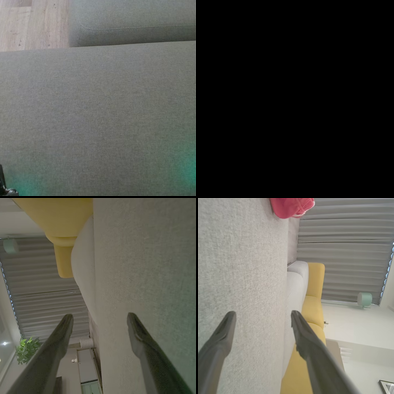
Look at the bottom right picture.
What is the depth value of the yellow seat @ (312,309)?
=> 2211 mm
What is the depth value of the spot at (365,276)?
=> 3662 mm
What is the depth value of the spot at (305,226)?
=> 3473 mm
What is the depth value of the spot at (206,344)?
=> 64 mm
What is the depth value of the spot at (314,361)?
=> 72 mm
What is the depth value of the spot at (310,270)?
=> 2930 mm
